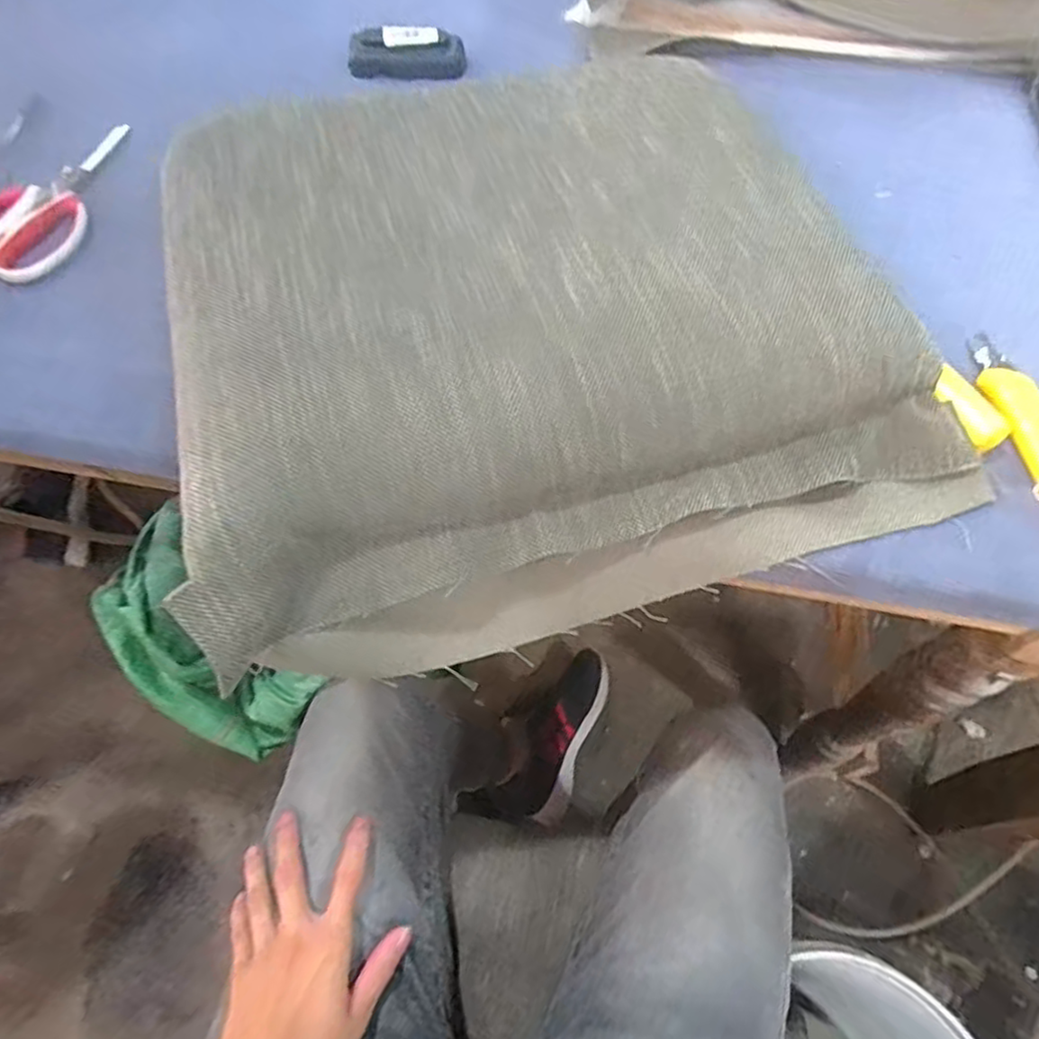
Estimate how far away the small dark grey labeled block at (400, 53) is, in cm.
62.5
